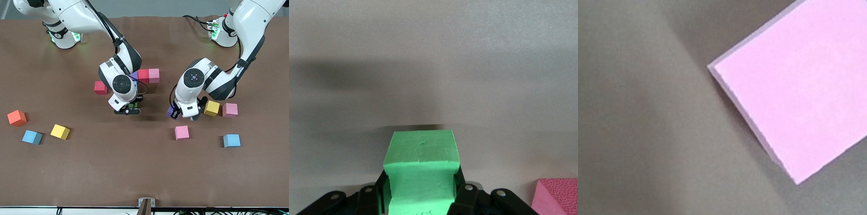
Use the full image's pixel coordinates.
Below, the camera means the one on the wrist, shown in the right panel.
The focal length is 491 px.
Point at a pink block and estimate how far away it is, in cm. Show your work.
Position in the image: (817, 76)
Endpoints: (776, 17), (861, 138)
Span in pixels = sqrt((861 - 776)^2 + (138 - 17)^2) = 148 px
Physical span ≈ 6.0 cm
Distance = focal length * physical span / span in pixels = 491 * 6.0 / 148 = 19.9 cm
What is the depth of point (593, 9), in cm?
24.6
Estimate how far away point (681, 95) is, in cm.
25.3
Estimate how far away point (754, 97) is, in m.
0.195
